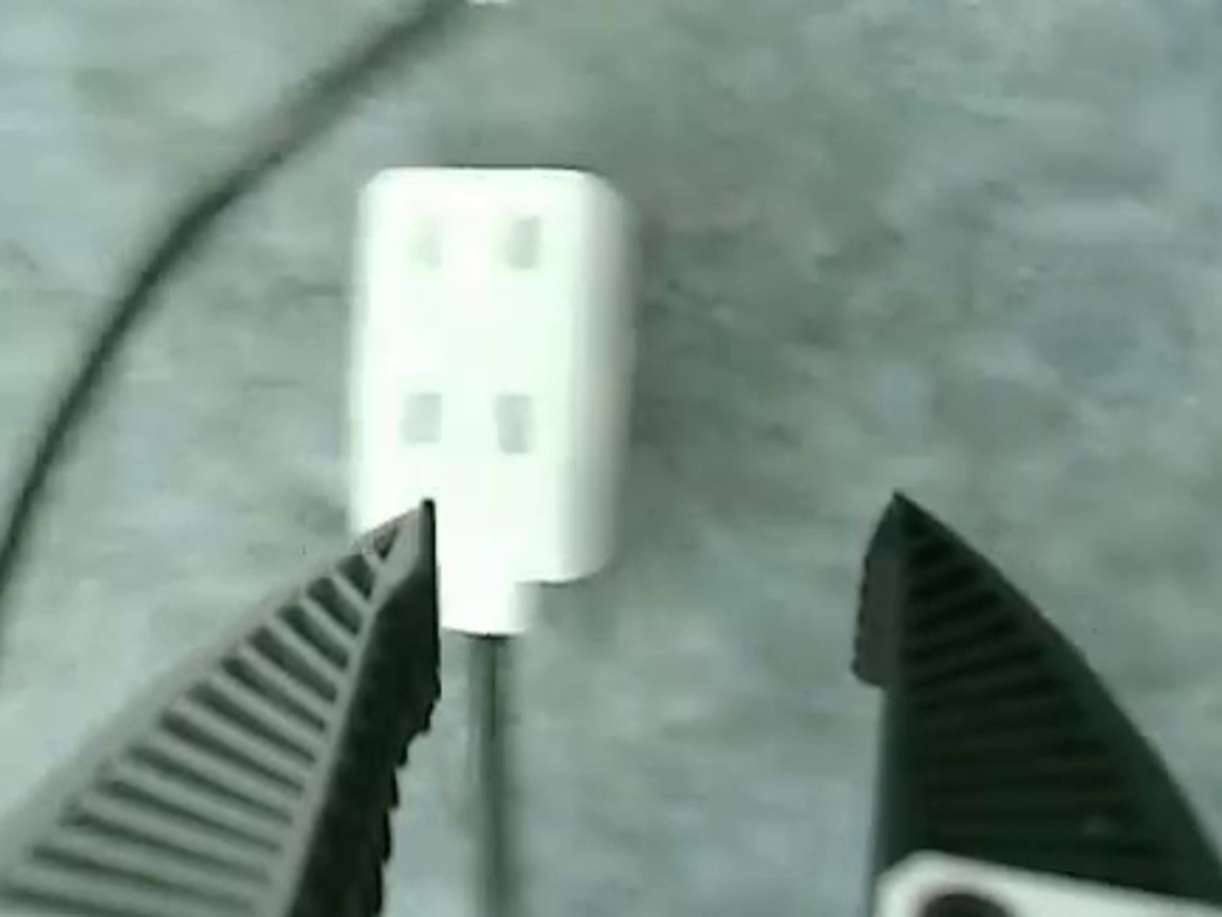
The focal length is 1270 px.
The length of the white two-socket outlet block is about 6 cm.
The true width of the white two-socket outlet block is 3 cm.
